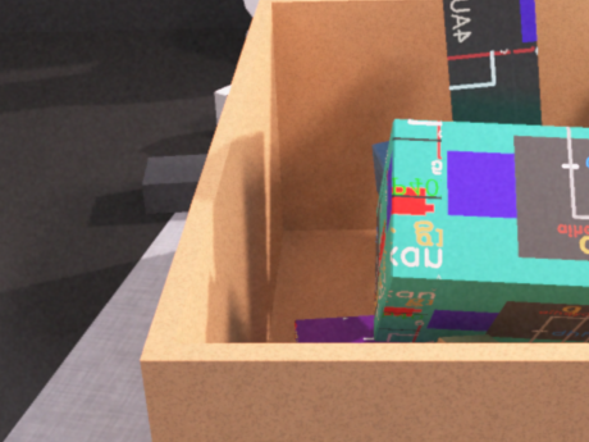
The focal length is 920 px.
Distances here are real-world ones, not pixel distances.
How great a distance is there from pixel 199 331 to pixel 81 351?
262 millimetres

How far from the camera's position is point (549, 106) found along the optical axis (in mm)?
611

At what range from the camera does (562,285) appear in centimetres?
32.4

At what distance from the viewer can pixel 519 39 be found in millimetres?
377

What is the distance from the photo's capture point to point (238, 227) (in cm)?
41.9

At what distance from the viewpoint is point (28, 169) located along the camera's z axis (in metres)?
0.79

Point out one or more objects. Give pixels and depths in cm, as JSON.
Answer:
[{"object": "box", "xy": [492, 44], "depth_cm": 38.0}]

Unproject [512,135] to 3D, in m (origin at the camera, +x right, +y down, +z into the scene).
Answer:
(0.082, -0.032, 0.347)

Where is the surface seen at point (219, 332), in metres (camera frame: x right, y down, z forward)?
(-0.029, 0.043, 0.359)

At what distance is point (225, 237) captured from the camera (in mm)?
378

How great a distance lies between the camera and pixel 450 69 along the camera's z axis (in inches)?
15.22

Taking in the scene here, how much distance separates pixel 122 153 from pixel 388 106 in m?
0.29

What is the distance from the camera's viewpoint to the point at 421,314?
36.5cm
